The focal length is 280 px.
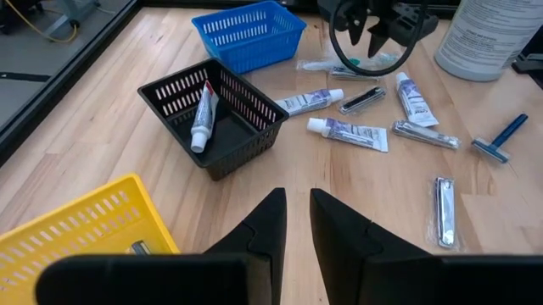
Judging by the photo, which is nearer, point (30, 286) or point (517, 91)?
point (30, 286)

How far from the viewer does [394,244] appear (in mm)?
62

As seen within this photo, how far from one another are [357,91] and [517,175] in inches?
8.71

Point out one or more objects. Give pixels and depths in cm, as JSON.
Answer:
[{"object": "nearby tubes", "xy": [347, 133], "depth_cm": 34.0}]

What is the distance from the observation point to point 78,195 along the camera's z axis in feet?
0.962

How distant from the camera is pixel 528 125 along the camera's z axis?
1.215 feet

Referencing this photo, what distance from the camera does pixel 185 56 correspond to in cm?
46.9

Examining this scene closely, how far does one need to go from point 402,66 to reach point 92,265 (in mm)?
511

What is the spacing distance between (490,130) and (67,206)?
0.485m

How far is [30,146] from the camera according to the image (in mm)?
336

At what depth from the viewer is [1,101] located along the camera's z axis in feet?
5.733

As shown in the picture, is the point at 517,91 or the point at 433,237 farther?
the point at 517,91

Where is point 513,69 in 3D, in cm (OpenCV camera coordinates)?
(40.3, -14.5, 45.7)

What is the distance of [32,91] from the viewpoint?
180.6 centimetres

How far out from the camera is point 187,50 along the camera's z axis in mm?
481

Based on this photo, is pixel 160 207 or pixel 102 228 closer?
pixel 102 228

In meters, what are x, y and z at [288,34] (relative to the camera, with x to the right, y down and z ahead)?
(0.022, -0.186, 0.421)

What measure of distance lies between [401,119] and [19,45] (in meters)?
2.971
